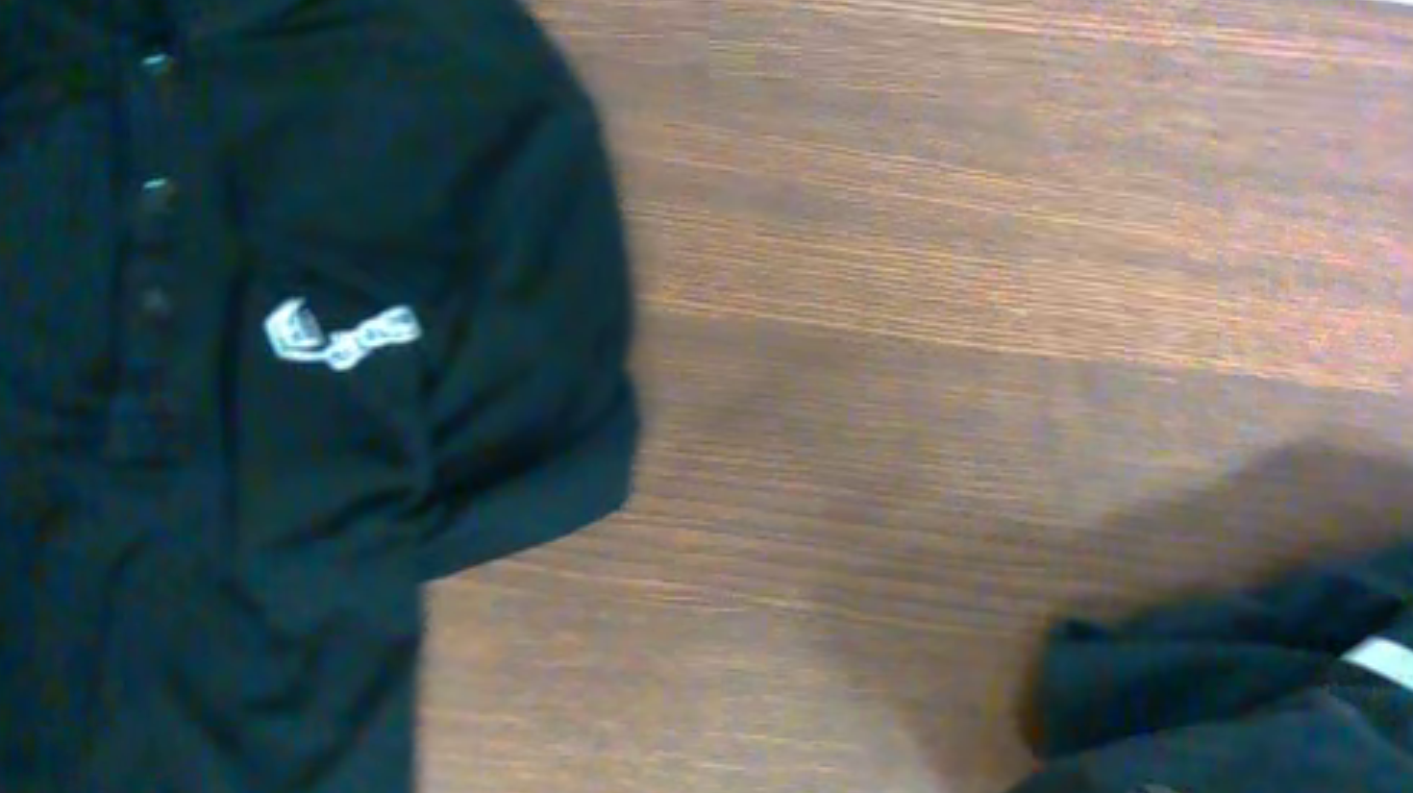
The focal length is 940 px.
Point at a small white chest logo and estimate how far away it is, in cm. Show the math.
Location: (341, 347)
Edge pixels: (263, 330), (412, 342)
Apparent size = sqrt((412 - 263)**2 + (342 - 330)**2) = 149 px
Actual size ~ 5.1 cm
Depth = focal length * actual size / apparent size = 940 * 5.1 / 149 = 32.2 cm
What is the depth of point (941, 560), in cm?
34.1
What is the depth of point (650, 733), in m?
0.33
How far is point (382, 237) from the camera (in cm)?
31.7
